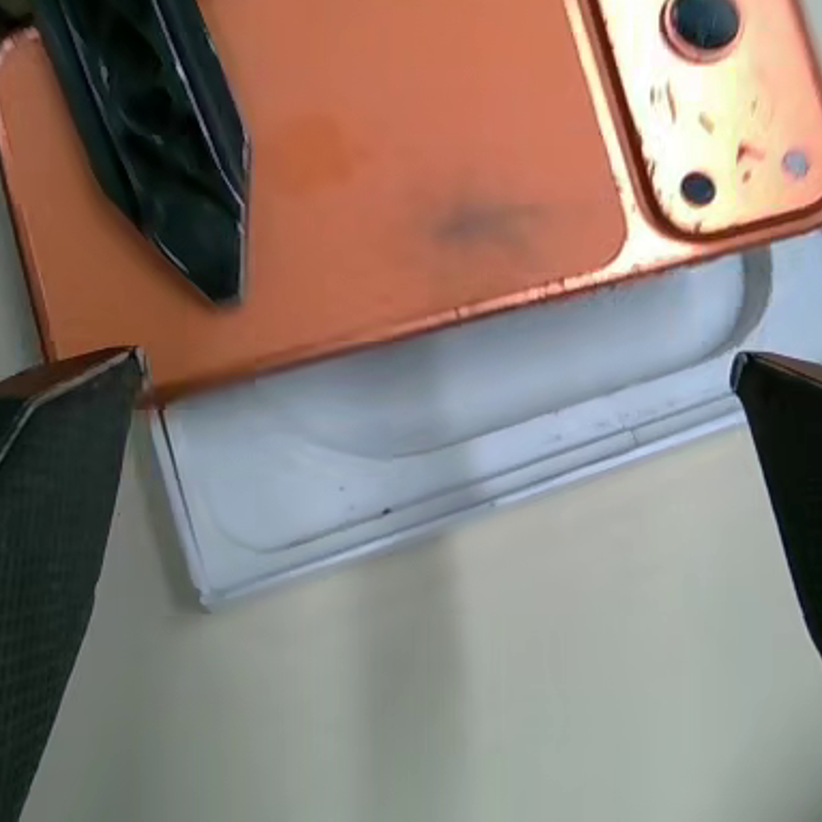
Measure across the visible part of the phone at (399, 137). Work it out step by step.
True span ≈ 15.4 cm
Edges: (18, 236), (805, 32)
Span in the image = √((805 − 18)² + (236 − 32)²) = 813 px
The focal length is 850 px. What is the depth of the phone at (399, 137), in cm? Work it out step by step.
Depth = focal length × true span ÷ span in the image = 850 × 15.4 ÷ 813 = 16.1 cm
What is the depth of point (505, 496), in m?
0.19
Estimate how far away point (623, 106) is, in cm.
16.0
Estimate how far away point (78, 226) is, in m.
0.14
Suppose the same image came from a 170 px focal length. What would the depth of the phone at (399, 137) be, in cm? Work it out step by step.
Depth = focal length × true span ÷ span in the image = 170 × 15.4 ÷ 813 = 3.2 cm
